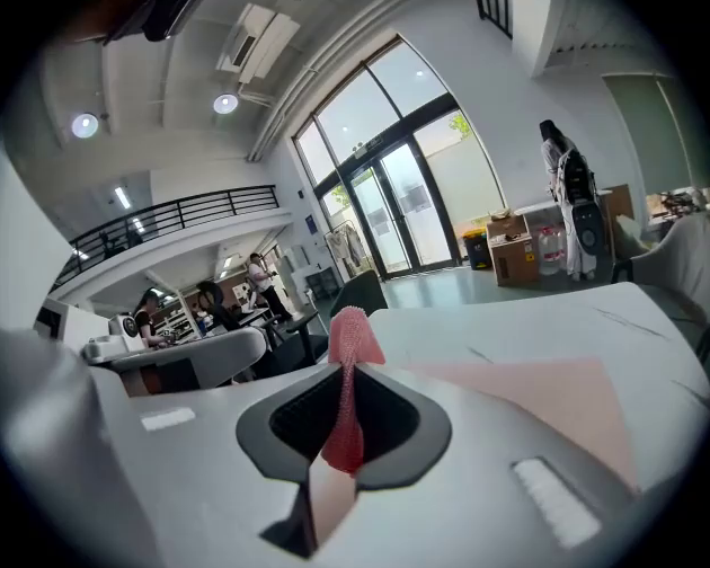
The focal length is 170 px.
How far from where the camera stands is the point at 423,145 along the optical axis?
2.131 metres

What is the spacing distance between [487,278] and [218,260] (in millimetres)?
6756

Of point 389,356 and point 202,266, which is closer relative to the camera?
point 389,356

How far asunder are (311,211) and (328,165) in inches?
43.63

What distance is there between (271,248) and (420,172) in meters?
5.338

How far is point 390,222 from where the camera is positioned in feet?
10.040

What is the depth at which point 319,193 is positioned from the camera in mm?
3687

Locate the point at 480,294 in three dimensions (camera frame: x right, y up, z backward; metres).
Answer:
(1.360, -0.120, -1.623)

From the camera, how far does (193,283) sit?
193.51 inches

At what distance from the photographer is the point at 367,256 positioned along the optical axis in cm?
358.9

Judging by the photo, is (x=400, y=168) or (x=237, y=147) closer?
(x=400, y=168)

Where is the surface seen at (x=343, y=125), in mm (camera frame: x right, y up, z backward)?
(-217, 3159, -2671)

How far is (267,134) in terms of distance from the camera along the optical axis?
3070mm

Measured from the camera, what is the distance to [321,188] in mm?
3599

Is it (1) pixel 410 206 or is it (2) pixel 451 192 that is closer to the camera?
(2) pixel 451 192

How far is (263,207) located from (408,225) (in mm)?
3675

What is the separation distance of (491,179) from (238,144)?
19.287ft

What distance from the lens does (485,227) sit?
2.017 meters

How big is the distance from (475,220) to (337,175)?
274.3 cm

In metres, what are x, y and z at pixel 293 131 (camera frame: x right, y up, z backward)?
(-1.483, 3.741, -3.196)

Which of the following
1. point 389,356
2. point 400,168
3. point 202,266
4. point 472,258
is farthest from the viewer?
point 202,266

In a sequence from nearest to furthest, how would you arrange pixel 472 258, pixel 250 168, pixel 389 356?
pixel 389 356 < pixel 472 258 < pixel 250 168

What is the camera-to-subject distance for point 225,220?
3.088 meters
